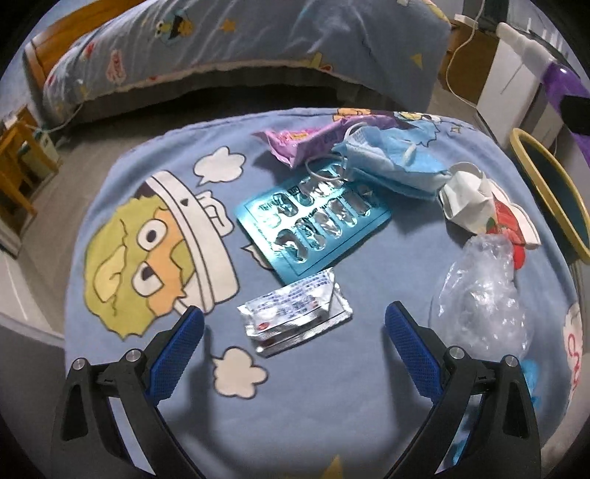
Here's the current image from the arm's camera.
From the look of it, pixel column 349, row 359 is 109 mm from the camera.
The picture puts pixel column 358, row 379 at a depth of 103 mm.
Looking at pixel column 329, row 120 and pixel column 377, row 81, the one further back is pixel column 377, row 81.
From where the picture was taken, pixel column 296, row 146 is about 142 mm away.
For pixel column 400, row 84 versus pixel column 341, row 402, the deeper object is pixel column 400, row 84.
